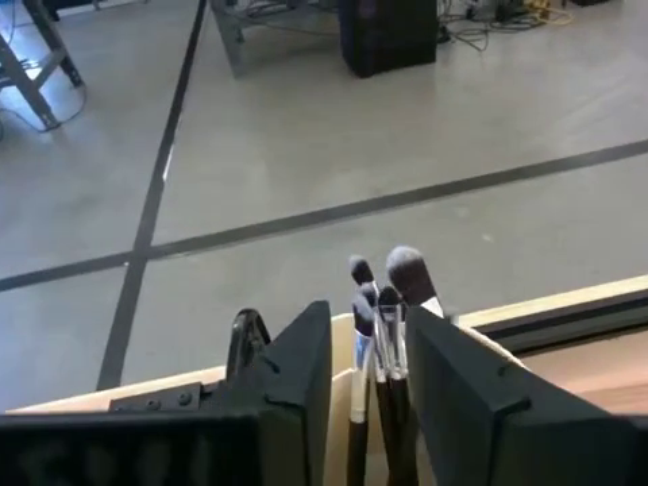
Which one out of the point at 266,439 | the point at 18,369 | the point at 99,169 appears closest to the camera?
the point at 266,439

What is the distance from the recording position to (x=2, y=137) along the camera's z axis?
2.60 m

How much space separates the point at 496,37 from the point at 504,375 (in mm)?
2820

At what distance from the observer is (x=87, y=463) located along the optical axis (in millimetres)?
37

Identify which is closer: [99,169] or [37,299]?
[37,299]

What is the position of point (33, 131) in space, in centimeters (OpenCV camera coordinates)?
(-171.3, -65.5, 259.1)

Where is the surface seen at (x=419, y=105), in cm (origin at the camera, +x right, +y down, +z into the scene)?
(45.8, -65.8, 209.6)

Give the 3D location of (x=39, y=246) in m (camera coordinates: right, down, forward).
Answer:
(-1.185, 0.015, 1.833)

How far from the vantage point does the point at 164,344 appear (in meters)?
1.39

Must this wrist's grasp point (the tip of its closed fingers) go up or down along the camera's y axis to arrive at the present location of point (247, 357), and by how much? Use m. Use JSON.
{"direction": "down", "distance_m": 0.053}

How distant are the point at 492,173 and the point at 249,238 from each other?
3.166 ft

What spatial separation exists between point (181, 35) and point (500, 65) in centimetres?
233.0

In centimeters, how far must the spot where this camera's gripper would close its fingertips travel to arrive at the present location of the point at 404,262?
9.8

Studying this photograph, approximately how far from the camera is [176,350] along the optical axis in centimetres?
136.1

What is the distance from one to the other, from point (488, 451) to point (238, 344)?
0.779 ft

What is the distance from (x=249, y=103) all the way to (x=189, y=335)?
1.44 m

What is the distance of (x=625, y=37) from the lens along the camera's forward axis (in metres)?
2.23

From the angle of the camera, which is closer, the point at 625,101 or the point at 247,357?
the point at 247,357

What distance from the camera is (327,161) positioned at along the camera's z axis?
1.91 m

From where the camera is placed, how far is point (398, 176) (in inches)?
69.43

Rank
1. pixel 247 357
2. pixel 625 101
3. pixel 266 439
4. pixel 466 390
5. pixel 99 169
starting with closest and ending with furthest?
pixel 266 439, pixel 466 390, pixel 247 357, pixel 625 101, pixel 99 169

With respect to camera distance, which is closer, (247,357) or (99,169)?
(247,357)

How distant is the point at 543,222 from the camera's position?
4.813 feet

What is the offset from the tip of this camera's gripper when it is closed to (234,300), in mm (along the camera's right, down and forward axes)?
(-311, 171, 1350)

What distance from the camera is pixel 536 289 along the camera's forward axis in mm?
1292

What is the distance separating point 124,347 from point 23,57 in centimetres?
249.5

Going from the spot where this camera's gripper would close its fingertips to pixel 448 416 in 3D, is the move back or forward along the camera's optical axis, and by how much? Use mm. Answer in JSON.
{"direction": "back", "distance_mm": 34}
